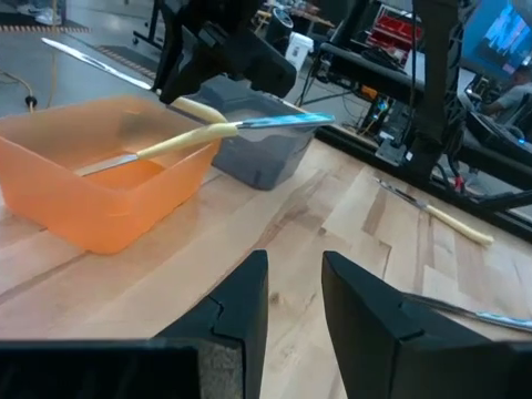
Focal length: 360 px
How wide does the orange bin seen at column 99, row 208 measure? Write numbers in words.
nineteen centimetres
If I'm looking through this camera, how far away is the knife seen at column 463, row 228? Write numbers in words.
fifty-seven centimetres
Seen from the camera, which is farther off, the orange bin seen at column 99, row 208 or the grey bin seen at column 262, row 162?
the grey bin
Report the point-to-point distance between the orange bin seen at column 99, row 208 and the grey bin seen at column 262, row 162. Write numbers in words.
twenty-three centimetres
